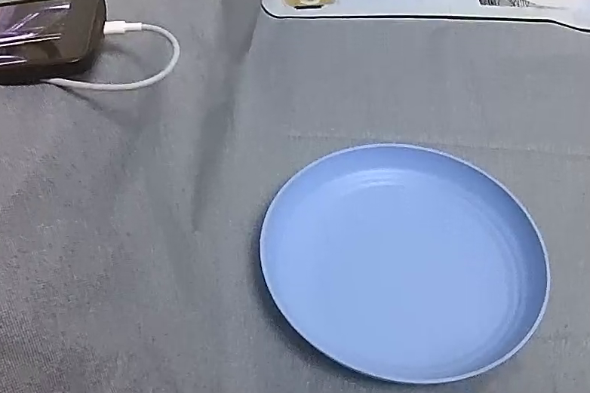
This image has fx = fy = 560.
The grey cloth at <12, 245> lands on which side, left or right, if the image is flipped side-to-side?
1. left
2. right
2

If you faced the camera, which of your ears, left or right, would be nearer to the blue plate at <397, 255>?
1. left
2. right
1

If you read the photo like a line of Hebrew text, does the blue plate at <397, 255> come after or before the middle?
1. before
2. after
1

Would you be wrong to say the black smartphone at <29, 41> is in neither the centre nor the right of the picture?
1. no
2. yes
1

